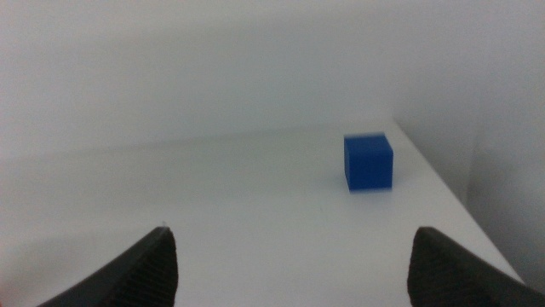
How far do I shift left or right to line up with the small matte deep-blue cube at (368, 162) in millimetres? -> right by 104
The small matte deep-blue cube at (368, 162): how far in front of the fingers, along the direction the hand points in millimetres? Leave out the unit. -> 313
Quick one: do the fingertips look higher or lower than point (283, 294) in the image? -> higher
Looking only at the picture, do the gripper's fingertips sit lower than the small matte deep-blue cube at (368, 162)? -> yes
